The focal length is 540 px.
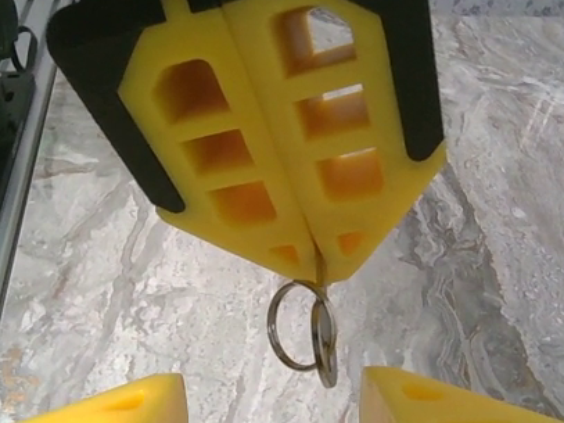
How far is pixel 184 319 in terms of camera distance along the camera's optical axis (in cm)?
32.1

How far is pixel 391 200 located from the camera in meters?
0.095

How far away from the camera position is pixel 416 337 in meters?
0.329

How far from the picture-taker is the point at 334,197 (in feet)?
0.311

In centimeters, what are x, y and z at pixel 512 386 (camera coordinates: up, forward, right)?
(-9.9, 31.2, 13.0)

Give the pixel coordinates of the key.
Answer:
(324, 343)

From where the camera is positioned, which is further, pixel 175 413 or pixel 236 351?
pixel 236 351

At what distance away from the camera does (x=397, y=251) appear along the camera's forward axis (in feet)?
1.241

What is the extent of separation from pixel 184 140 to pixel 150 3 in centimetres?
2.3

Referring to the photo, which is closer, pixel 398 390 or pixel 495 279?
pixel 398 390

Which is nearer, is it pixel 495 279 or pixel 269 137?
pixel 269 137

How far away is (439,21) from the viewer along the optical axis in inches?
26.65

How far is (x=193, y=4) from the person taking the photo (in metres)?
0.070

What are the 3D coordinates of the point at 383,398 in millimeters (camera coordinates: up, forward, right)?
(-27, 79, 14)

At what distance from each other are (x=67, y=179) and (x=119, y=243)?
0.079 m

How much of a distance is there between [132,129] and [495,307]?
32.1 cm

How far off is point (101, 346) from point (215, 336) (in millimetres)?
64

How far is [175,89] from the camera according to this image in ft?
0.278
